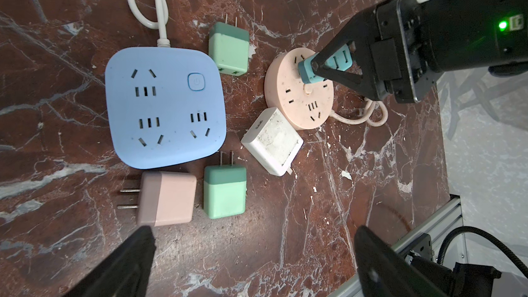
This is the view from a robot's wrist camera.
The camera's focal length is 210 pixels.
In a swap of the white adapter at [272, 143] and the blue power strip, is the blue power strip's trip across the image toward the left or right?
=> right
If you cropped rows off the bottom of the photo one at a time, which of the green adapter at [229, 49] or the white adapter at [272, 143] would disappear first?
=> the white adapter
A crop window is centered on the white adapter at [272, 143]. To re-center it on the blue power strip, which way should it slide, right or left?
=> left
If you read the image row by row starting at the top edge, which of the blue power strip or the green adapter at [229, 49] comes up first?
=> the green adapter
